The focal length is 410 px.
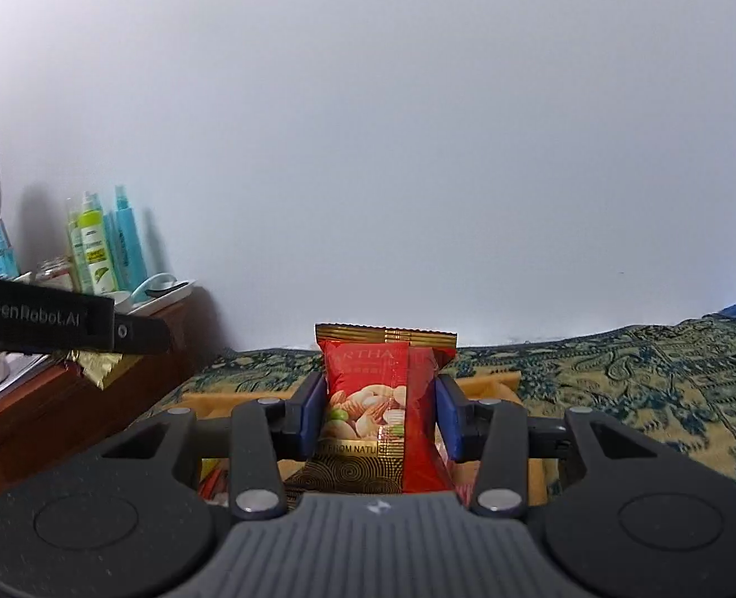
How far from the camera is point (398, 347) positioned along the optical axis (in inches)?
5.90

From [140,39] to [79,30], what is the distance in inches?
9.84

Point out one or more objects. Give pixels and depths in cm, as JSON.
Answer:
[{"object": "red nut packet", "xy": [380, 400], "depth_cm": 13.0}]

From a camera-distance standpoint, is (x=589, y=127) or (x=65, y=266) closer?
(x=589, y=127)

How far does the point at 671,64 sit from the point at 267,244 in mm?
685

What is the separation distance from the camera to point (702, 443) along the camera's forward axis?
239mm

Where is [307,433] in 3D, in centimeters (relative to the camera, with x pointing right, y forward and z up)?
(-1.5, 10.0, -3.4)

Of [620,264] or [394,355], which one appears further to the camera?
[620,264]

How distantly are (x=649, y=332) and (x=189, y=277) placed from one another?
753 mm

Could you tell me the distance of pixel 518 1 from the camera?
1.427ft

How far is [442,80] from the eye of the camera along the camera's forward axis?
0.51 m

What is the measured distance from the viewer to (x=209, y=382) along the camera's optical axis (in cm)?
57.1

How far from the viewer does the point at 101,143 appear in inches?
27.21

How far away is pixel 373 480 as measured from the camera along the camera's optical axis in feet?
0.38

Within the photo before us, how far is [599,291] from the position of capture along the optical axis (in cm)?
53.2

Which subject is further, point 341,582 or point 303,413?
point 303,413

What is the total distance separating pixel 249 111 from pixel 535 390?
1.852ft

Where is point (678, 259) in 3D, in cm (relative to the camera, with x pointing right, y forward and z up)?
(45.4, 48.3, 5.3)
